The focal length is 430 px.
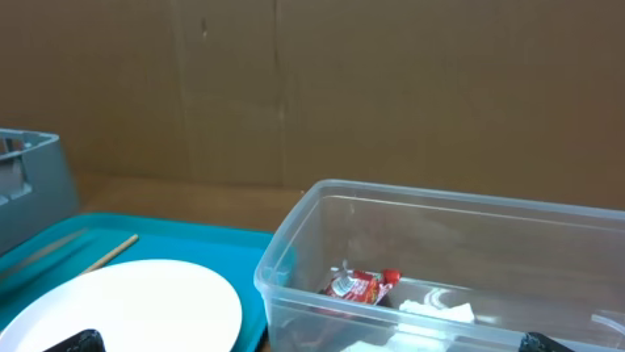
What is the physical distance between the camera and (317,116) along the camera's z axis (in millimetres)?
598

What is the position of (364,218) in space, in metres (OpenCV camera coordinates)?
(0.051, 0.042, 0.415)

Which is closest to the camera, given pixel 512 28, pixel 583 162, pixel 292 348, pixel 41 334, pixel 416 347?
pixel 416 347

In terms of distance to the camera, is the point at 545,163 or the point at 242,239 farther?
the point at 545,163

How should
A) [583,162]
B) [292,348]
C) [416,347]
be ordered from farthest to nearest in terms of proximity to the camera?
[583,162] > [292,348] > [416,347]

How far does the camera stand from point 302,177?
639 millimetres

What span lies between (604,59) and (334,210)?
37.6 cm

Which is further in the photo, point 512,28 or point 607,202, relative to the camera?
point 607,202

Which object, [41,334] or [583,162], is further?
[583,162]

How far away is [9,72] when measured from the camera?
664mm

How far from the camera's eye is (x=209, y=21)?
0.576 metres

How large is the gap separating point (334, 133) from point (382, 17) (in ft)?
0.529

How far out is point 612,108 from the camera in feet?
1.719

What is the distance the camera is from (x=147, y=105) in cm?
64.0

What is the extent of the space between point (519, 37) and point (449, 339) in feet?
1.364

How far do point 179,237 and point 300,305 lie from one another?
0.286 meters

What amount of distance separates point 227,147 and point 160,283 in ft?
0.935

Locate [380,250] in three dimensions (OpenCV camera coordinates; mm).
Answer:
(67, 74, 423)

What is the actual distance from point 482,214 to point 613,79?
0.283m

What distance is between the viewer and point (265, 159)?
0.638 metres

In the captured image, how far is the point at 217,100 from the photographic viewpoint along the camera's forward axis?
61.6 cm

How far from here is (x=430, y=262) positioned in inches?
16.25

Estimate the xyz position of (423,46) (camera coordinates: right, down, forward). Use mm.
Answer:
(138, -160, 538)
